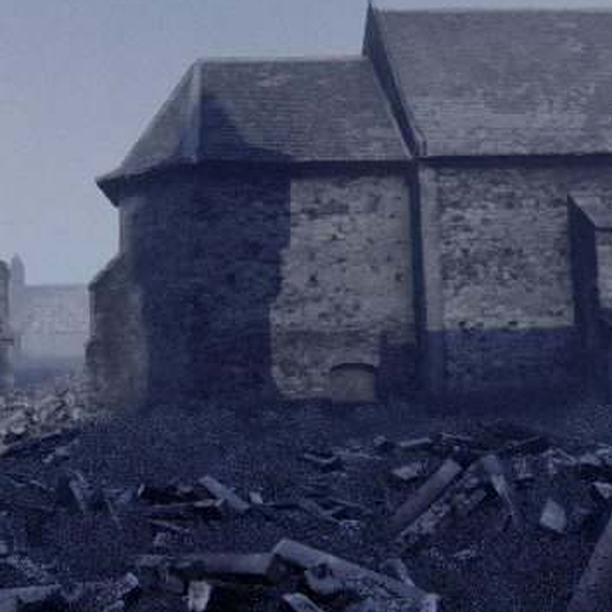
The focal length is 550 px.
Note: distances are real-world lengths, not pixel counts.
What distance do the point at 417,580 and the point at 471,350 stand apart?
11306 millimetres

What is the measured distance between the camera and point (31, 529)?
6.28 meters

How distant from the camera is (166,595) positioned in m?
4.93

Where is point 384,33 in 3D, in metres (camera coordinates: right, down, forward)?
(2.45, -8.88, 18.27)

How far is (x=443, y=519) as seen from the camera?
6.33 meters

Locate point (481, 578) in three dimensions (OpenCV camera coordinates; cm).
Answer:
(148, 235, 510)

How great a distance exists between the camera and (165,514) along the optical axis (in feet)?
21.5

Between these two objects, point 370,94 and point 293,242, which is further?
point 370,94

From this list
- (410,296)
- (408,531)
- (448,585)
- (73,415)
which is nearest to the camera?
(448,585)

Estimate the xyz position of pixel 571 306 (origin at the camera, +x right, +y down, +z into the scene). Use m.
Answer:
(7.03, -0.01, 16.04)

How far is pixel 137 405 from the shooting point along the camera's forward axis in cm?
1610

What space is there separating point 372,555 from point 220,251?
10597mm

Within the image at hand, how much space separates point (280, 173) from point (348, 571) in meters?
12.2

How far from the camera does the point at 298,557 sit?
16.3ft

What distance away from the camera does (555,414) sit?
15587mm

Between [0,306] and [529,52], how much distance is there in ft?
68.8

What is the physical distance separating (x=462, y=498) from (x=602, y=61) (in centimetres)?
1764

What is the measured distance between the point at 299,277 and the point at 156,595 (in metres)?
11.1

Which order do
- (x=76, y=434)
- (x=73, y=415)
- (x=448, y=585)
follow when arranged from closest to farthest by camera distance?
(x=448, y=585) < (x=76, y=434) < (x=73, y=415)

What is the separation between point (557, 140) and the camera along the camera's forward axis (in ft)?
52.7

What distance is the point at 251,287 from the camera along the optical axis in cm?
1513

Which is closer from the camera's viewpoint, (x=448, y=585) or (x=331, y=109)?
(x=448, y=585)

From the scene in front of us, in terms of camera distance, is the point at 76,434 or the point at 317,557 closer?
the point at 317,557
